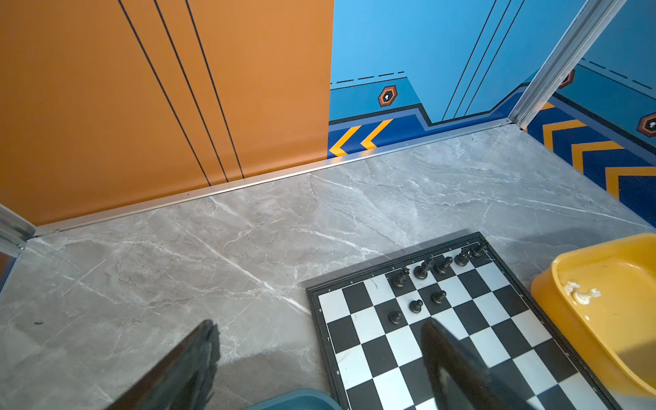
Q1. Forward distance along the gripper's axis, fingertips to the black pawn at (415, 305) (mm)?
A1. The black pawn at (415, 305) is 159 millimeters ahead.

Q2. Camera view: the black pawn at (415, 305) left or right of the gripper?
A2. Hmm, right.

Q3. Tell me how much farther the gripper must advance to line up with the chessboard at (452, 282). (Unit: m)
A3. About 0.196 meters.

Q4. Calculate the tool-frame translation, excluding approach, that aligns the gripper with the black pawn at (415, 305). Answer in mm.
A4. The alignment correction needed for the black pawn at (415, 305) in gripper coordinates is 134 millimeters to the right and 174 millimeters down.

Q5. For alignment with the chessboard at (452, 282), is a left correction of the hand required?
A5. No

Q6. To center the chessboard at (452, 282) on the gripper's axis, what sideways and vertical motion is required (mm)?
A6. The gripper should go 204 millimeters to the right and 172 millimeters down.

